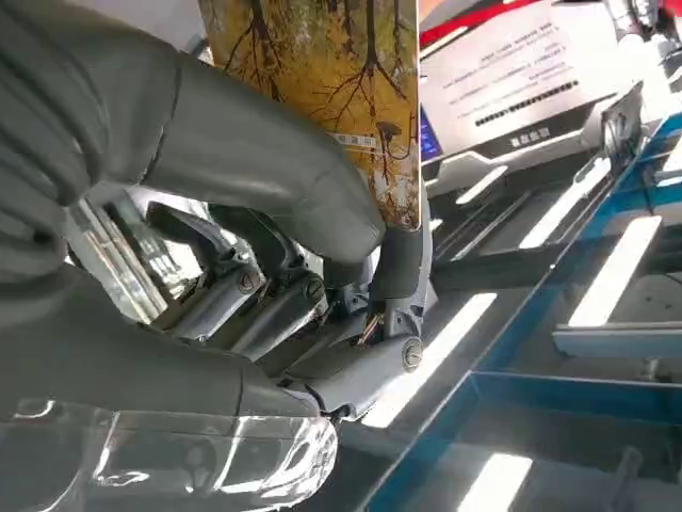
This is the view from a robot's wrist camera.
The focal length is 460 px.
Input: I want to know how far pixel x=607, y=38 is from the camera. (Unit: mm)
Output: 4981 millimetres
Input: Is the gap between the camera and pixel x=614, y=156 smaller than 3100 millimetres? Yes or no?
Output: No
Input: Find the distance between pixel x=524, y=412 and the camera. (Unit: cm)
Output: 233.5 centimetres
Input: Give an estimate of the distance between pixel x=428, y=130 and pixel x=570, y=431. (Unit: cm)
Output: 535.4 centimetres
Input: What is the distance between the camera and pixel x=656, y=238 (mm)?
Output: 2937 millimetres
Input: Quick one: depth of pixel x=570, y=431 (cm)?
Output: 211.3 centimetres
